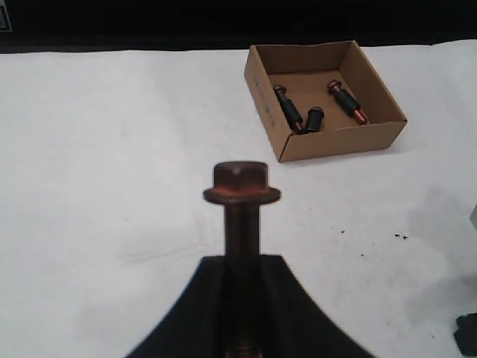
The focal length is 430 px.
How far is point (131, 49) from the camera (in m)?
0.585
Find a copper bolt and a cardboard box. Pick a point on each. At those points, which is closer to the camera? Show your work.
Copper bolt: pixel (240, 189), depth ≈ 10.3 cm
Cardboard box: pixel (303, 68), depth ≈ 58.2 cm
Compare the depths: 10.3 < 58.2
Closer: copper bolt
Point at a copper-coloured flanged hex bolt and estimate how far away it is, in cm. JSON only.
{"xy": [344, 98], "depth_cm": 55.1}
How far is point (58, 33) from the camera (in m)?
0.589
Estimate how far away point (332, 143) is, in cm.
48.8
